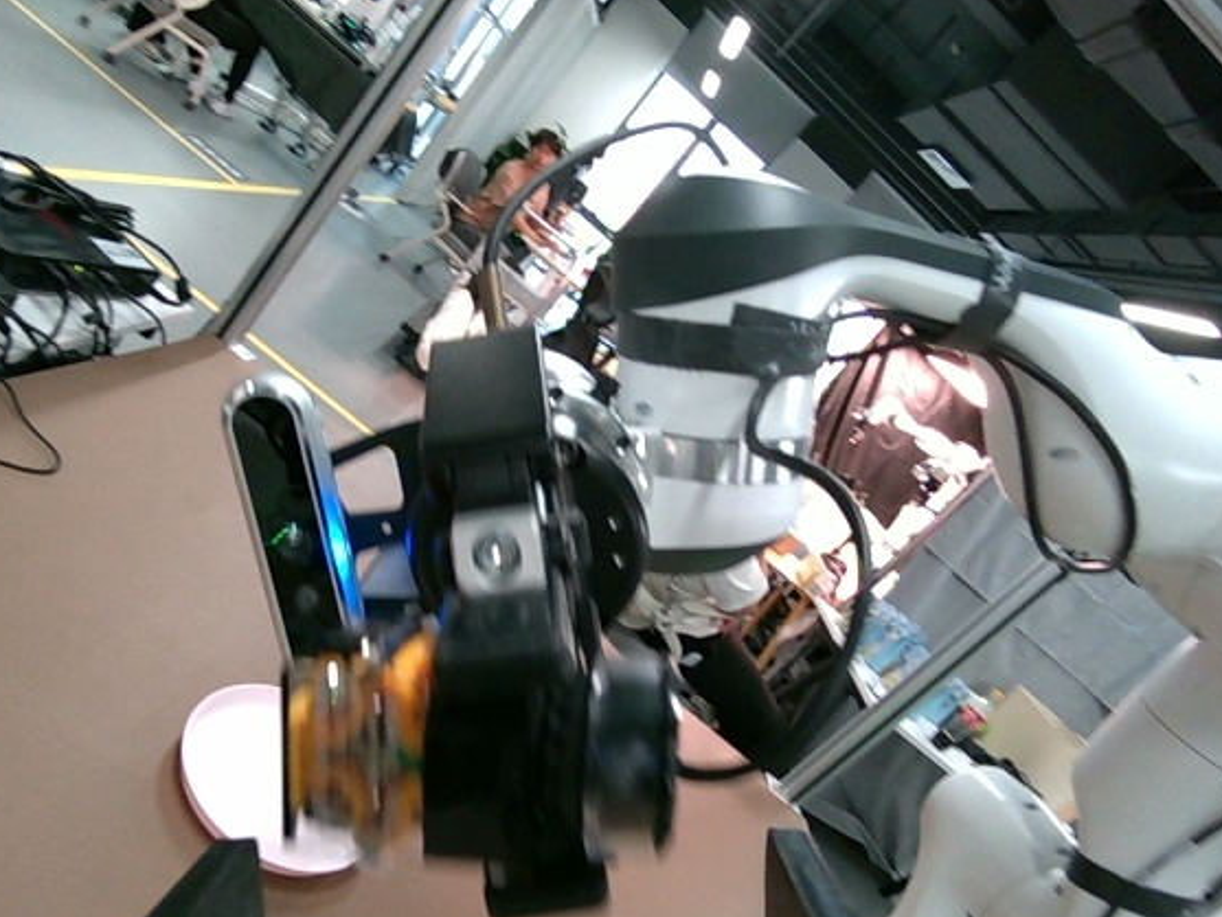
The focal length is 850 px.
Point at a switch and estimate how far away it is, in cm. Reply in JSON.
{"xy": [358, 727], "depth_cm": 21.8}
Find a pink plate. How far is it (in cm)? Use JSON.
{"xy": [238, 773], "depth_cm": 68.4}
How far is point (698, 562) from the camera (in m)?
0.429
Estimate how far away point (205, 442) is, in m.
1.034
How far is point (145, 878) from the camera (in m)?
0.570
